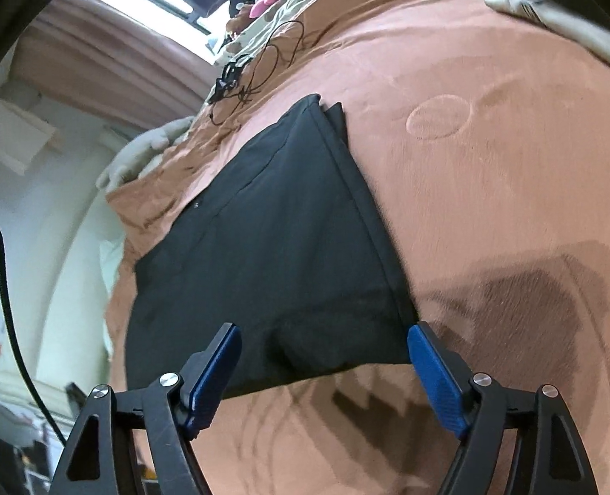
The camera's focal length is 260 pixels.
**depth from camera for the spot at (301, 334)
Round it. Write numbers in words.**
Sixteen centimetres

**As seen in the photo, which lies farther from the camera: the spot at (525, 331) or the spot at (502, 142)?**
The spot at (502, 142)

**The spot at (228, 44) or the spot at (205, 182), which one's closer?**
The spot at (205, 182)

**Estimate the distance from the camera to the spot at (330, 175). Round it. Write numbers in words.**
Twenty centimetres

